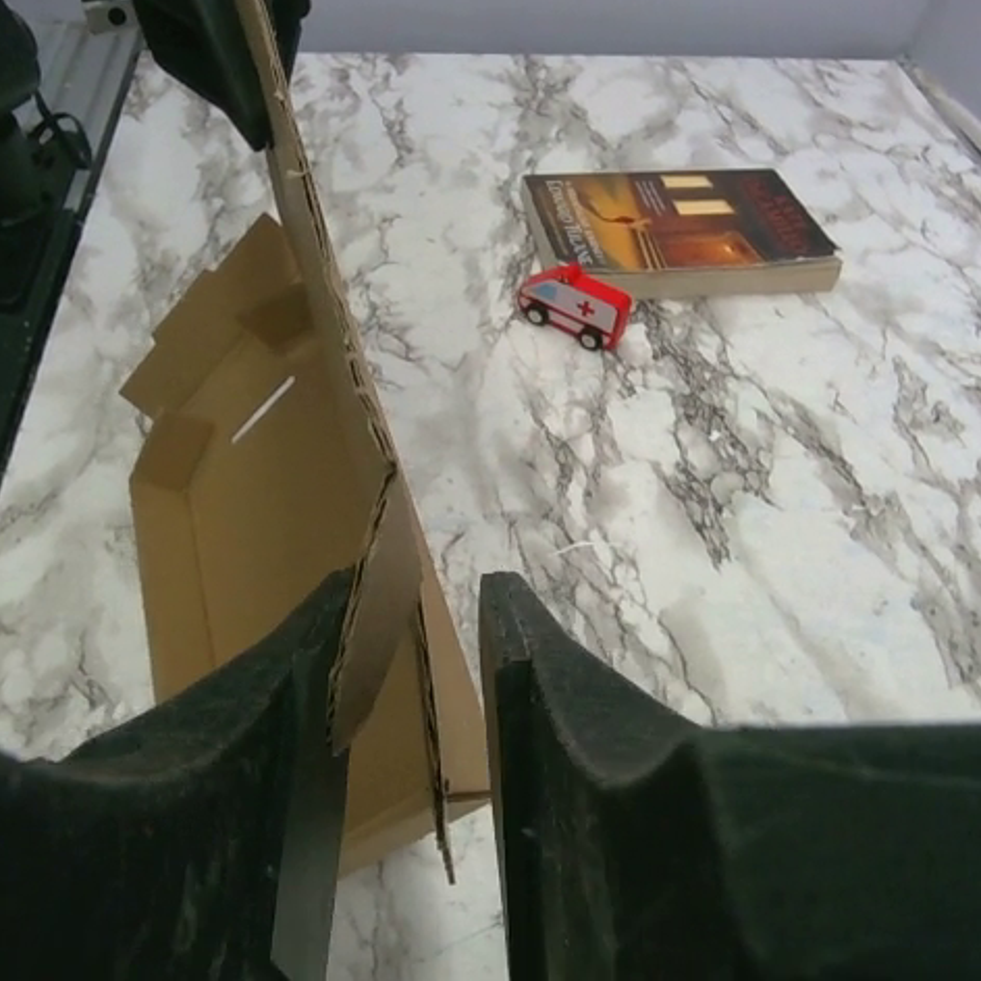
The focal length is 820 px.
If someone slid the dark book over to the box at (267,483), would it travel up or down in the frame?
1. up 2. down
-> 2. down
If a person carried the red toy ambulance to the box at (267,483), would they be moving it farther from the camera or closer to the camera?
1. closer 2. farther
-> 1. closer
To get to the box at (267,483), must the dark book move right or left in the picture?
1. right 2. left
-> 2. left
To get to the red toy ambulance, must the box at (267,483) move right or left in the picture?
1. right 2. left
-> 1. right
Is the gripper opening of 0.06m wide enough to fit around the red toy ambulance?
1. Yes 2. No
-> 1. Yes
